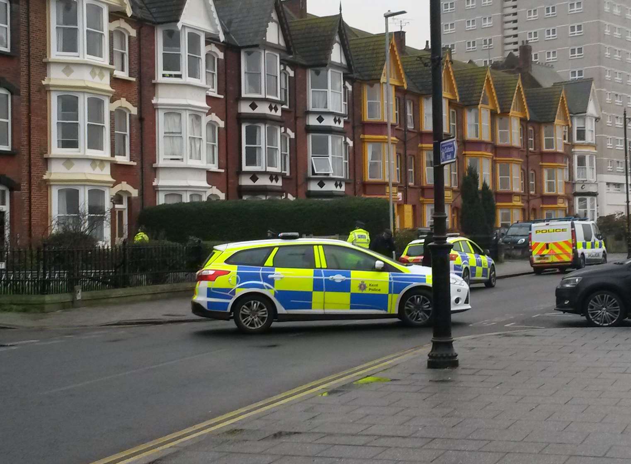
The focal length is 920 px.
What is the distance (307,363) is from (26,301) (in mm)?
10123

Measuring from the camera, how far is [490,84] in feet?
197

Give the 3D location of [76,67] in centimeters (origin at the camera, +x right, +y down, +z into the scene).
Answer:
(-781, -537, 3023)

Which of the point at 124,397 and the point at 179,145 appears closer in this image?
the point at 124,397

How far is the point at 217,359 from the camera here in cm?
1294

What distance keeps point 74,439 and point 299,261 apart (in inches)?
326

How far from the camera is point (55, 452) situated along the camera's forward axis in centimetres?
757

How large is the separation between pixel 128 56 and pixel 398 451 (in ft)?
94.4

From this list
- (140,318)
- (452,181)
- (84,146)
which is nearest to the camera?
(140,318)

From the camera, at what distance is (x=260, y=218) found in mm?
33500

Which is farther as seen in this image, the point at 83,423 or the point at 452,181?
the point at 452,181

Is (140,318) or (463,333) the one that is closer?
(463,333)

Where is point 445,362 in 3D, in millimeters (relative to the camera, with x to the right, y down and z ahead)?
(1528, 1532, 10820)

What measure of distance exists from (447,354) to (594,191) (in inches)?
2719

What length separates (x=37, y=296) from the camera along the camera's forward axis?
20.3 metres

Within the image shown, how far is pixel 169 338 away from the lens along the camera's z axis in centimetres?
1578

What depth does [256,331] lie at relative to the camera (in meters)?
16.0

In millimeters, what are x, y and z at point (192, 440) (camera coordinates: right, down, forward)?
(-1020, 1728, 7660)

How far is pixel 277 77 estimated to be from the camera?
39.8 meters

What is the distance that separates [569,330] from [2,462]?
33.5 ft

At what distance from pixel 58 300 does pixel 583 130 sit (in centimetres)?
6426

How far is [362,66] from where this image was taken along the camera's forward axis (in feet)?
158

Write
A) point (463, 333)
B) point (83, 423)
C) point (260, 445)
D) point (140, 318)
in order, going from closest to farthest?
point (260, 445) → point (83, 423) → point (463, 333) → point (140, 318)
